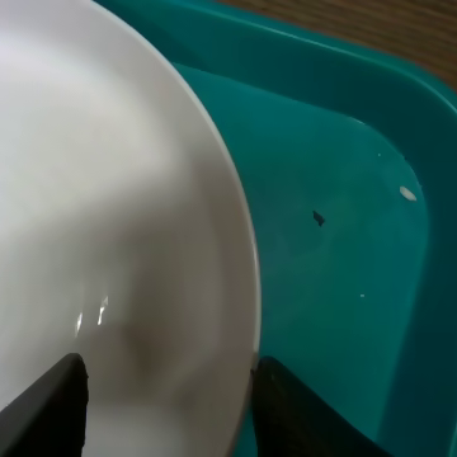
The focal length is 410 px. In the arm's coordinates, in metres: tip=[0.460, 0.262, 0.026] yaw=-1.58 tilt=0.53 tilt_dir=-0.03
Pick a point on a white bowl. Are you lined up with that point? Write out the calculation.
White bowl: pixel (9, 230)
Where the gripper would land: (166, 360)
Error right in the picture ≈ -0.047 m
Error up in the picture ≈ 0.037 m
Picture right, in the arm's axes = (cos(yaw), sin(yaw)) = (cos(-1.58), sin(-1.58)) = (-0.009, -1.000)
Picture up, in the arm's axes = (-sin(yaw), cos(yaw)) = (1.000, -0.009)
Move = error right × picture right + error up × picture up = -0.047 × (-0.009, -1.000) + 0.037 × (1.000, -0.009) = (0.037, 0.047) m
New position = tip + move = (0.460, 0.262) + (0.037, 0.047) = (0.497, 0.309) m
Length of the move = √(0.037² + 0.047²) = 0.060 m
Lined up (within 0.02 m)? 0.060 ≥ 0.02, so no
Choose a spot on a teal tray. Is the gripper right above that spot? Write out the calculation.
Teal tray: pixel (347, 128)
Where the gripper would land: (166, 360)
Error right in the picture ≈ 0.056 m
Error up in the picture ≈ 0.069 m
Picture right, in the arm's axes = (cos(yaw), sin(yaw)) = (cos(-1.58), sin(-1.58)) = (-0.009, -1.000)
Picture up, in the arm's axes = (-sin(yaw), cos(yaw)) = (1.000, -0.009)
Move = error right × picture right + error up × picture up = 0.056 × (-0.009, -1.000) + 0.069 × (1.000, -0.009) = (0.068, -0.057) m
New position = tip + move = (0.460, 0.262) + (0.068, -0.057) = (0.528, 0.205) m
Length of the move = √(0.068² + (-0.057)²) = 0.089 m
Lined up (within 0.02 m)? 0.089 ≥ 0.02, so no
